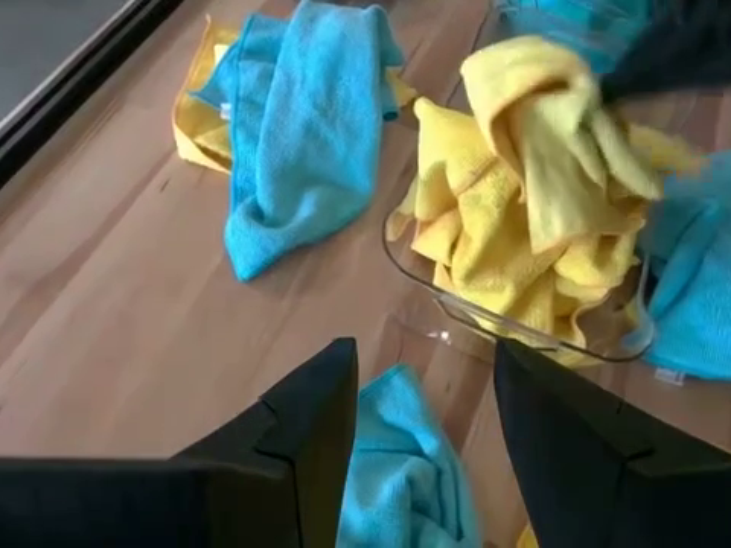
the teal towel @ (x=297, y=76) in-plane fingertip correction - 8.5 centimetres to the left, then 7.3 centimetres up
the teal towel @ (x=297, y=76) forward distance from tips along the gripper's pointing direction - 33.7 centimetres
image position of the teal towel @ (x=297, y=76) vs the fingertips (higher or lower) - higher
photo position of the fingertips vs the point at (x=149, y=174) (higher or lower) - lower
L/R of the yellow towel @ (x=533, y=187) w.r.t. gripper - right
